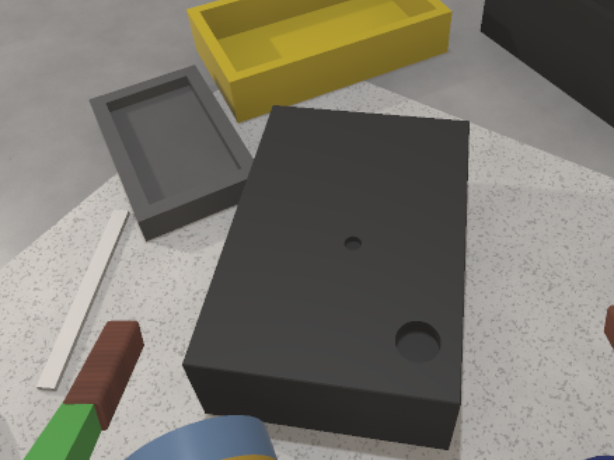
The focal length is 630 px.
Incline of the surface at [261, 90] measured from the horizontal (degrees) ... 90 degrees
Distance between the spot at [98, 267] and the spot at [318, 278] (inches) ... 5.2 inches
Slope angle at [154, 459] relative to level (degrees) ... 16 degrees
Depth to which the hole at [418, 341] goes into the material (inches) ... 0.3 inches
